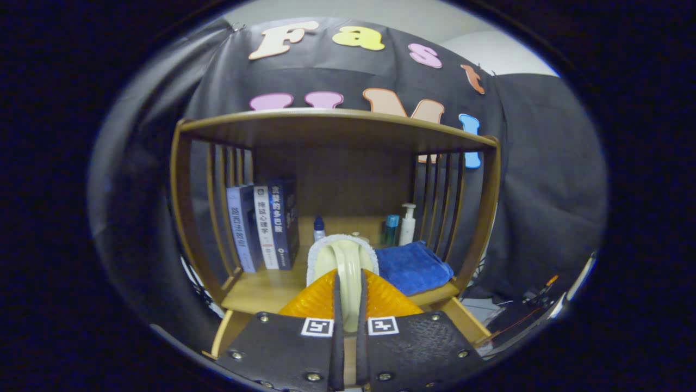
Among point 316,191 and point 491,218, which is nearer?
point 491,218

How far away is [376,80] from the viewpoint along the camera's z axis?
1.542 ft

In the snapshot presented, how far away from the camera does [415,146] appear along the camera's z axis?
0.390 m

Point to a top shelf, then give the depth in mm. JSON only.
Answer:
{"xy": [337, 122], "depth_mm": 210}

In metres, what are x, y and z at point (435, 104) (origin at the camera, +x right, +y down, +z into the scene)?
(0.334, -0.448, 0.542)

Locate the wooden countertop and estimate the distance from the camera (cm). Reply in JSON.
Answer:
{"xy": [261, 291], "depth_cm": 31.5}

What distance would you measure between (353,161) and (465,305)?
1.513m

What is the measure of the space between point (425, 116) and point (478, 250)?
54.6cm

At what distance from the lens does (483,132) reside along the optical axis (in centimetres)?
64.4

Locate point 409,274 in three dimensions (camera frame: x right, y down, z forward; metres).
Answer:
(0.123, 0.175, 0.339)

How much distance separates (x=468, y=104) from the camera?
1.921ft

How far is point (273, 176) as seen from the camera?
0.512 m

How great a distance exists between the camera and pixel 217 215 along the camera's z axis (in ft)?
0.946

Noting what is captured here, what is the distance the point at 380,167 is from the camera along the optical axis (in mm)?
576

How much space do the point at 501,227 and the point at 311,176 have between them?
1146 millimetres

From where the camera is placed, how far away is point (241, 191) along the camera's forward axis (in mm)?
342

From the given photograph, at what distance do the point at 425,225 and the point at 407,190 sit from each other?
0.161 meters

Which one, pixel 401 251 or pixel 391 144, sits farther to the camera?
pixel 401 251

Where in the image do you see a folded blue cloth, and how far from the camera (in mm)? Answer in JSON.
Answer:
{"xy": [411, 267], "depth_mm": 371}

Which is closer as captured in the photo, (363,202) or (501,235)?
(363,202)
